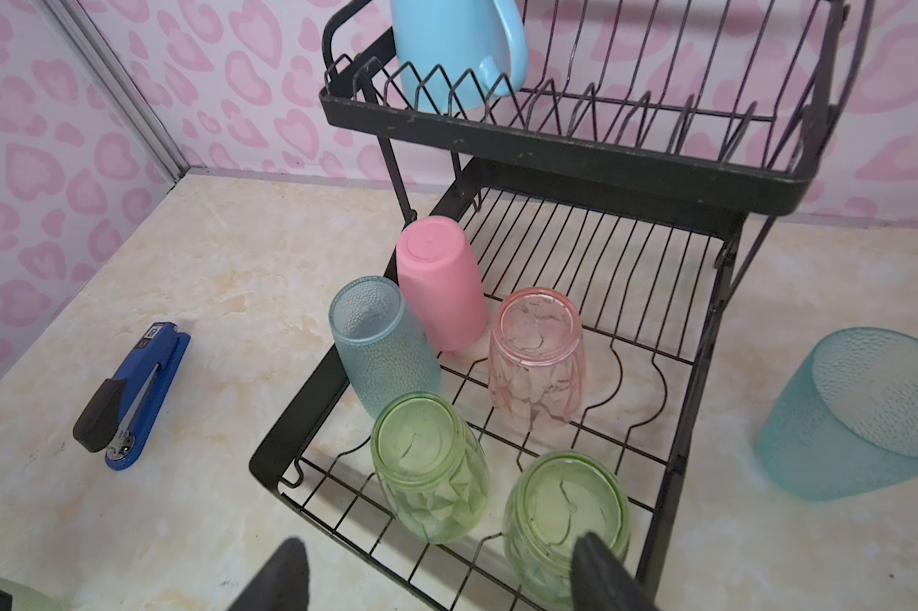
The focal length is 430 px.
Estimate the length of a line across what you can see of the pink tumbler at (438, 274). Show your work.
Physical size ≈ 11.8 cm
Edges: (417, 220), (466, 346)
Size in pixels = √((466 - 417)² + (346 - 220)²) = 135 px
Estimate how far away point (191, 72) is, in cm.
63.1
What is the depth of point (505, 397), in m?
0.344
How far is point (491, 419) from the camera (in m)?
0.383
